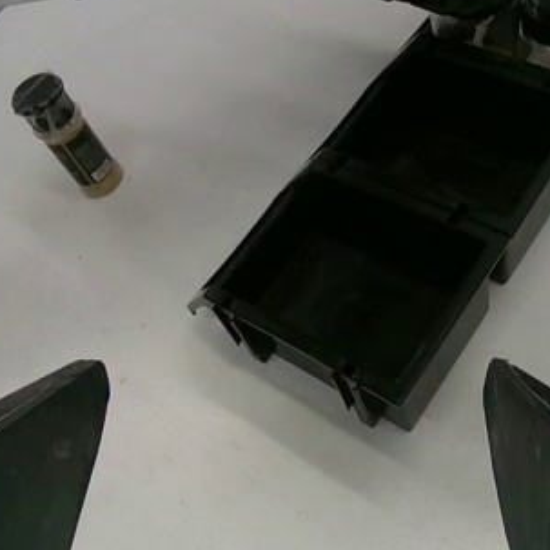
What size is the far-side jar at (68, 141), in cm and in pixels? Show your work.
Actual size ≈ 10.8 cm
Opposite edges: (27, 81), (105, 194)
Apparent size = sqrt((105 - 27)^2 + (194 - 81)^2) = 137 px
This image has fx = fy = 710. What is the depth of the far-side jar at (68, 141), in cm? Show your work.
Depth = focal length * actual size / apparent size = 710 * 10.8 / 137 = 56.0 cm
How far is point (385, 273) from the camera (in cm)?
49.9
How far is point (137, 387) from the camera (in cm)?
49.8
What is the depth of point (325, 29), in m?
0.655
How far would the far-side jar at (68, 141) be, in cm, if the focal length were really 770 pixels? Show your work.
Depth = focal length * actual size / apparent size = 770 * 10.8 / 137 = 60.7 cm
